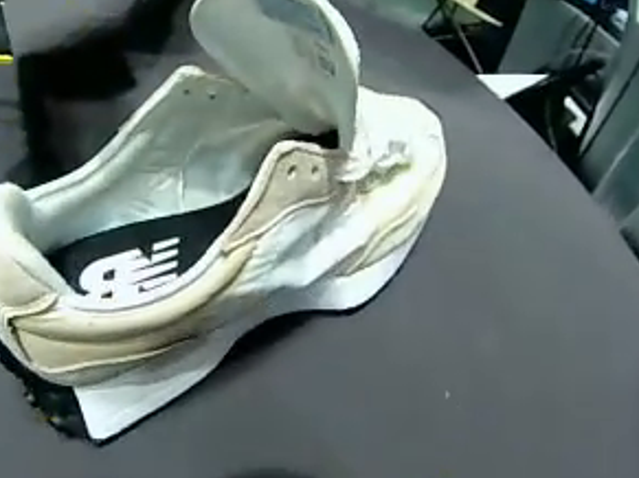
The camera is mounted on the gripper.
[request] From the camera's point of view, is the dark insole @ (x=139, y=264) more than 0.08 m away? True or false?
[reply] True.
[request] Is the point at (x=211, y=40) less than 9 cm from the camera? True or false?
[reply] False.
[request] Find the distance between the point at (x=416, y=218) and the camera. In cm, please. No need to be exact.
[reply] Around 26 cm.
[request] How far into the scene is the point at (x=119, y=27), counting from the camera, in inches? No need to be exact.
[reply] Around 17 in.
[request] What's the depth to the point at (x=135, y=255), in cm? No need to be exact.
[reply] Around 20 cm.
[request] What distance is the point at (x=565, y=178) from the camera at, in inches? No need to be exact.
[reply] Around 16 in.
